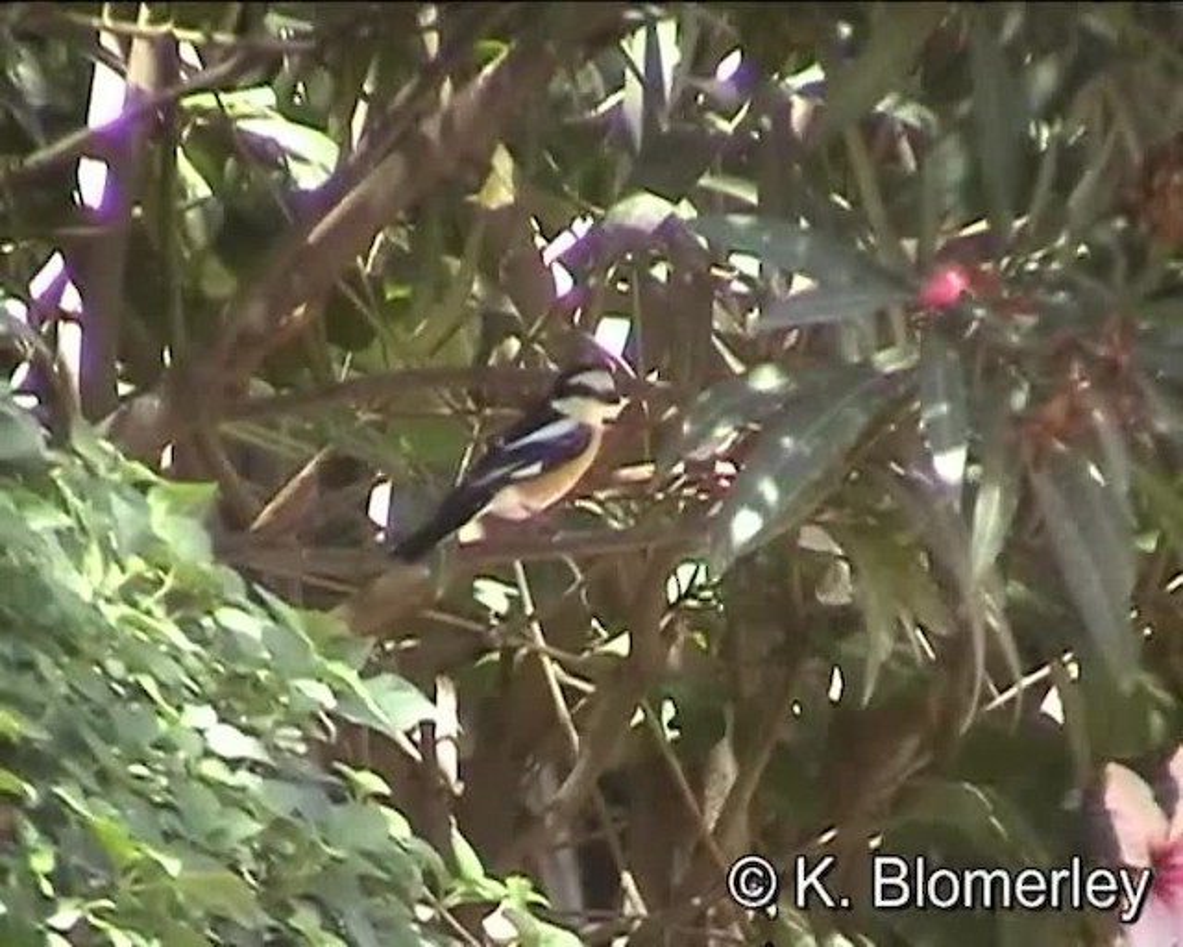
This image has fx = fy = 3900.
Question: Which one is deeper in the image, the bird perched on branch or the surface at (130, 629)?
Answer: bird perched on branch

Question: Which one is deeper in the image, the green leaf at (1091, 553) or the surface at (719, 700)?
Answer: surface at (719, 700)

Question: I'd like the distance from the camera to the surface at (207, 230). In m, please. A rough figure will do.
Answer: 2.4

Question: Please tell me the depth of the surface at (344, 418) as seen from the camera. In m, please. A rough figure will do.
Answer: 2.3

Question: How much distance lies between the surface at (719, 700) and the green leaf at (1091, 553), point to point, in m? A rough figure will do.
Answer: 0.8

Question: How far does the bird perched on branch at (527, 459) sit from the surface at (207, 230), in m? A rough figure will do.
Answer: 0.3

